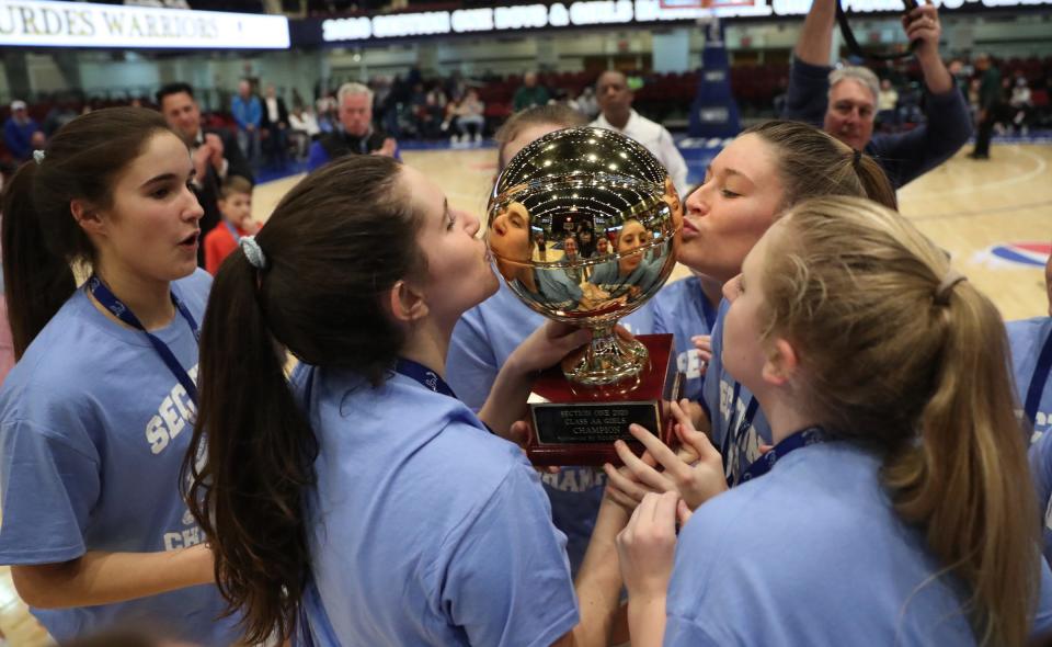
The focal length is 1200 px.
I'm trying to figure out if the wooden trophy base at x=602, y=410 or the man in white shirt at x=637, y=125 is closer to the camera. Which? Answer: wooden trophy base
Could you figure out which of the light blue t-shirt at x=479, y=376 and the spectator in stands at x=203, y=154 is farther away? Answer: spectator in stands
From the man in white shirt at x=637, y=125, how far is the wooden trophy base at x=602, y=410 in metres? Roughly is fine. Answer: 3.1
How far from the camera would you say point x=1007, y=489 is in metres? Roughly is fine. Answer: 1.3
